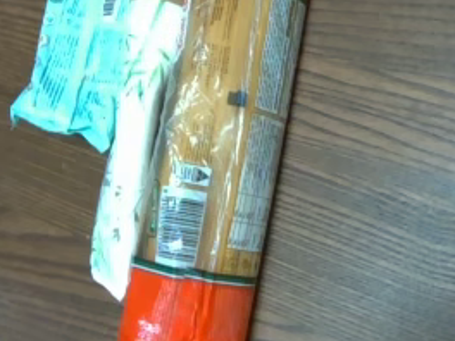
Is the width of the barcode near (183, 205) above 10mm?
yes
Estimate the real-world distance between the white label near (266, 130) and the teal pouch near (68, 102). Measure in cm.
About 14.9cm apart.
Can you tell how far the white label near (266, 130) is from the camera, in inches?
It's roughly 13.5in from the lens.
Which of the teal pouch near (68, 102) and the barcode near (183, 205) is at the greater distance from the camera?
Farther: the teal pouch
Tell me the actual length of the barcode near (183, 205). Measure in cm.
close to 4.3cm
